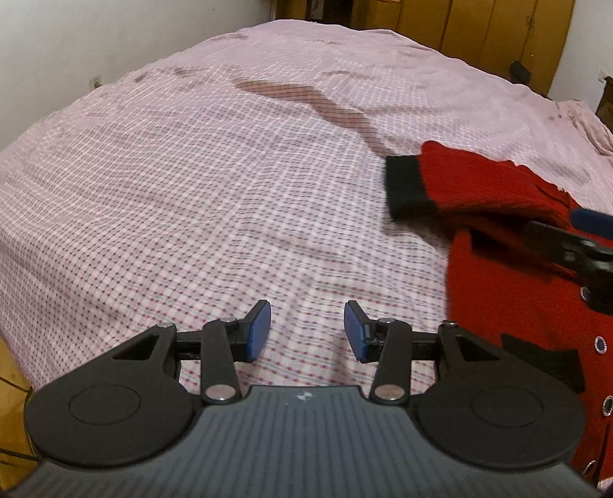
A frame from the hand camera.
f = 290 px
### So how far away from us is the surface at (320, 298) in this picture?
20.1 cm

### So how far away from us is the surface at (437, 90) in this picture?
57.5 cm

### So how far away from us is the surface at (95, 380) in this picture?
5.2 cm

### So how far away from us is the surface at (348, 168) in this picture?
30.5 cm

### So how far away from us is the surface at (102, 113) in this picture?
34.7 cm

